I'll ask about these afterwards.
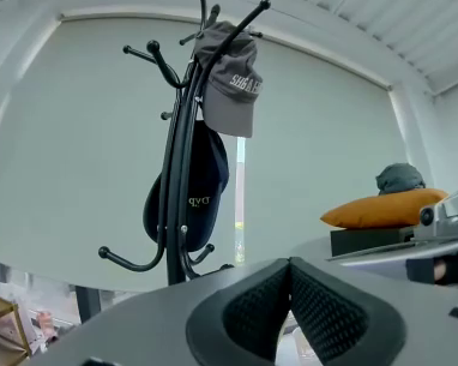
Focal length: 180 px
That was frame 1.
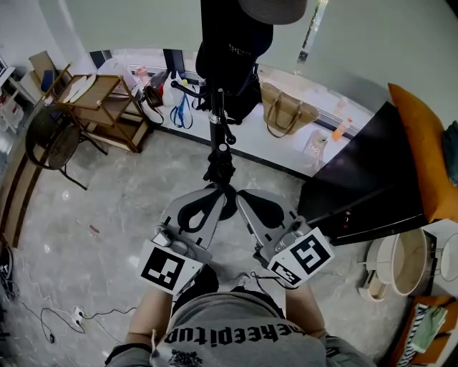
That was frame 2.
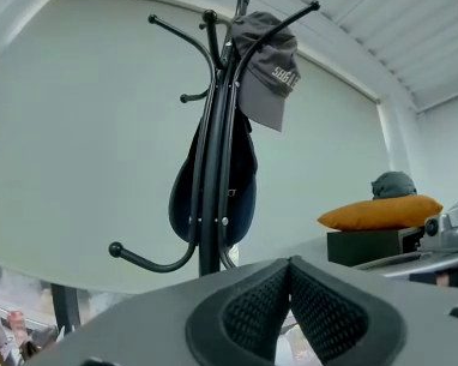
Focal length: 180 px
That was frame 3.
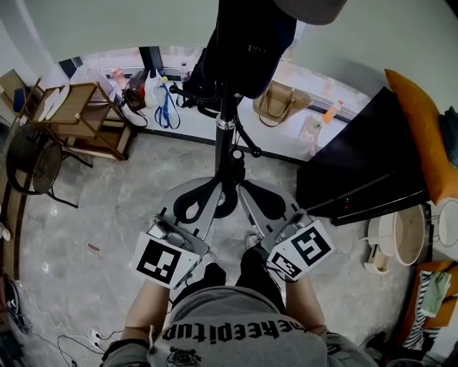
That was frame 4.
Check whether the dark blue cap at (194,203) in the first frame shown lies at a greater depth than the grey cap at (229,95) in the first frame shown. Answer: Yes
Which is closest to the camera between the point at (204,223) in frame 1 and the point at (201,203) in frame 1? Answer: The point at (204,223) in frame 1
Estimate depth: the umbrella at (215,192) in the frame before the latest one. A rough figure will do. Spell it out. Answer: Twenty-eight centimetres
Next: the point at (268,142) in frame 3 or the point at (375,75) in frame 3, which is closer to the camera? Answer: The point at (268,142) in frame 3
